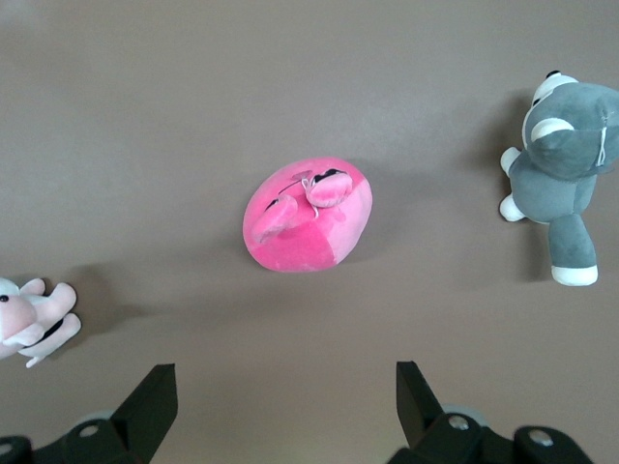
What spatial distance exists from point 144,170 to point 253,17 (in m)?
0.289

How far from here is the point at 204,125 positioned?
582 mm

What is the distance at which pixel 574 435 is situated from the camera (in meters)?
0.630

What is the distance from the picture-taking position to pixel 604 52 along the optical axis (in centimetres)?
54.5

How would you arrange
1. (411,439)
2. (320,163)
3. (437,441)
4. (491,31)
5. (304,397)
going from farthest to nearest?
(304,397) → (491,31) → (320,163) → (411,439) → (437,441)

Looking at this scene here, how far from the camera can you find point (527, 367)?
61.7cm

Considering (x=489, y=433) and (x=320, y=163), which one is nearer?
(x=489, y=433)

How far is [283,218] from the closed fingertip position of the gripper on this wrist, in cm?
25.2

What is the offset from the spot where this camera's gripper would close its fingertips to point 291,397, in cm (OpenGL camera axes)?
(-2.4, -22.3, -47.8)

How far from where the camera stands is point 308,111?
22.59 inches

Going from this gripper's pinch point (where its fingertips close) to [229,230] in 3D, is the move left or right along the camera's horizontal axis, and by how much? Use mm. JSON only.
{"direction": "left", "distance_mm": 122}

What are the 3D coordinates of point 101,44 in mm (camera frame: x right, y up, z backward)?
(-324, 290, -569)

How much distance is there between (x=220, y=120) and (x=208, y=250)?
208mm

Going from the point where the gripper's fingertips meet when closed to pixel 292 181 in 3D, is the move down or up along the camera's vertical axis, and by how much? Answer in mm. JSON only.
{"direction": "up", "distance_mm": 125}

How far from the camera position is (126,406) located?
11.7 centimetres

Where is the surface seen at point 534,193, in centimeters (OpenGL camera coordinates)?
(30.5, 5.4, -50.8)

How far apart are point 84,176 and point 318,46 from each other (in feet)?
1.392

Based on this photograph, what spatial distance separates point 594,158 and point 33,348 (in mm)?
812

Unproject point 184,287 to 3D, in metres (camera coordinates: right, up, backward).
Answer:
(-0.212, -0.090, -0.621)

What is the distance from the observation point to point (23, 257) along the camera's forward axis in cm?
62.5

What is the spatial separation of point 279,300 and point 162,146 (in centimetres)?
30.9

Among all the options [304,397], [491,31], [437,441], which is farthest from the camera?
[304,397]

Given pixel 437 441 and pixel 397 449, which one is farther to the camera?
pixel 397 449

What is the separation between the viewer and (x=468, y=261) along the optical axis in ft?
1.959

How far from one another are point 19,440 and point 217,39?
22.97 inches

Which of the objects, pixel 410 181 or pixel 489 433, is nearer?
pixel 489 433

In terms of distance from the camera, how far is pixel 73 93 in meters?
0.582
